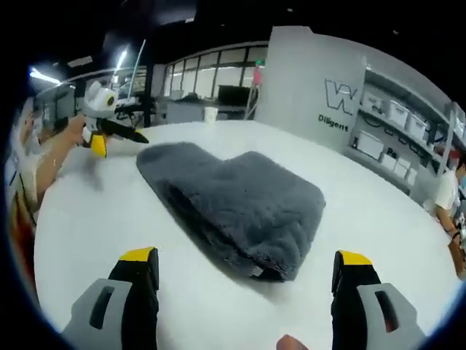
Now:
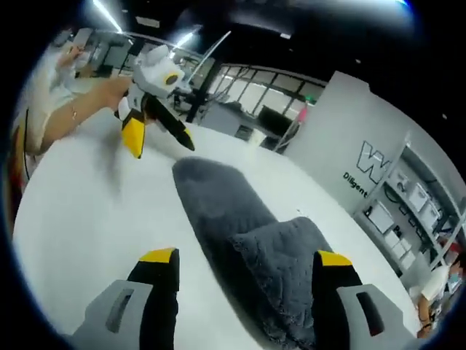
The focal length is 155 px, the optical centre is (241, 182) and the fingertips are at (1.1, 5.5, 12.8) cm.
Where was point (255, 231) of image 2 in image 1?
[196, 172]
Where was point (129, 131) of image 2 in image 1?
[95, 144]
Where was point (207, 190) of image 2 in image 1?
[162, 164]
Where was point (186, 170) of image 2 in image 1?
[145, 159]
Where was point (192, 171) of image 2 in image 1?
[149, 157]
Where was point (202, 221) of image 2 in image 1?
[160, 185]
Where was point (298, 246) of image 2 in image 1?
[243, 171]
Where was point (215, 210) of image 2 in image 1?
[170, 174]
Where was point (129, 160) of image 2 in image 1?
[105, 171]
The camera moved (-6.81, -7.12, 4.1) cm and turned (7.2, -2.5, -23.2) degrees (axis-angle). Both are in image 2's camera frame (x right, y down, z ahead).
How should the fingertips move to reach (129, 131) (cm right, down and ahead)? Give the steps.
Same point in image 1: (95, 144)
Lens distortion: too large to triangulate
Estimated depth ≈ 15.8 cm
Right of the camera ≈ -14.9 cm
Down from the camera ≈ -6.8 cm
Offset = (right, down, depth) - fingertips = (-14.9, -6.8, 15.8) - (1.1, 5.5, 12.8) = (-16.0, -12.3, 3.0) cm
Would the fingertips close on that exact spot? no
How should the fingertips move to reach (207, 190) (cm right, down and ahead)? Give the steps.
Same point in image 1: (162, 164)
Lens distortion: too large to triangulate
Estimated depth ≈ 25.3 cm
Right of the camera ≈ -5.8 cm
Down from the camera ≈ 1.4 cm
Offset = (right, down, depth) - fingertips = (-5.8, 1.4, 25.3) - (1.1, 5.5, 12.8) = (-6.9, -4.1, 12.5) cm
Would the fingertips close on that exact spot? no
